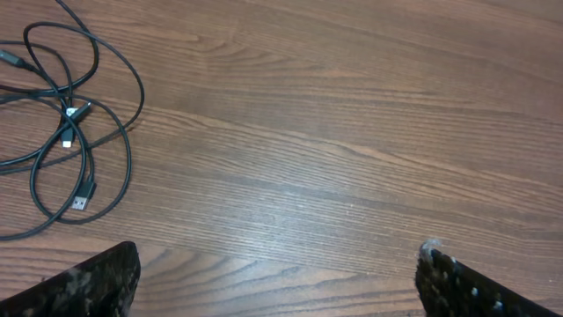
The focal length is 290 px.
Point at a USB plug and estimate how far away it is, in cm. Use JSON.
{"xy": [84, 193], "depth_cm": 29.8}
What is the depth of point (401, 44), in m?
0.477
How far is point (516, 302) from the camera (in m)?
0.061
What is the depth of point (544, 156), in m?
0.452
